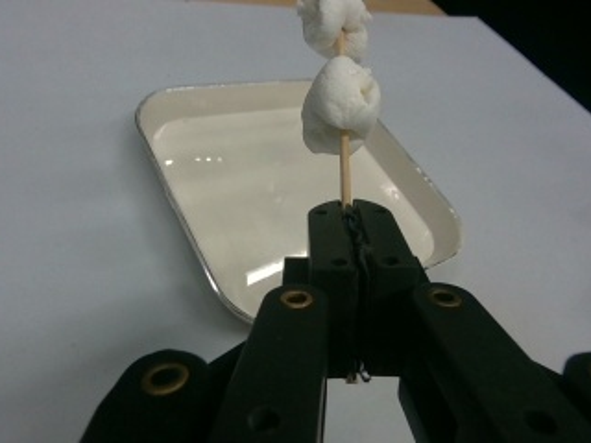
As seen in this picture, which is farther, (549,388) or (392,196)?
(392,196)

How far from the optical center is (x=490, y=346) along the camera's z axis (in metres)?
0.06

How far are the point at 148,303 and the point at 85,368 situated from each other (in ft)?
0.10

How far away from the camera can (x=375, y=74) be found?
13.46 inches

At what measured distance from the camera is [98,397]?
5.59 inches

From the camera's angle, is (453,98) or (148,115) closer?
(148,115)

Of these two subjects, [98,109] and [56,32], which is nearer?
[98,109]

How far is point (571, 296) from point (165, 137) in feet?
0.87

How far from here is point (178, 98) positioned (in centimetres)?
22.8

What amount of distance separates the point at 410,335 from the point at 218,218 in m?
0.14

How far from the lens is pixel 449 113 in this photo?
13.40 inches

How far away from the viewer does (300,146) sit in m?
0.25

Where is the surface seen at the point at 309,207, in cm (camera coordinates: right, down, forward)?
(0.8, -0.8, 22.5)

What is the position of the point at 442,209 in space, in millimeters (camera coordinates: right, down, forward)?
(87, -7, 234)

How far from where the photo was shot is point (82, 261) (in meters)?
0.17

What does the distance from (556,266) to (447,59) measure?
244 millimetres

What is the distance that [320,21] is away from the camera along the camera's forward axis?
0.11 m
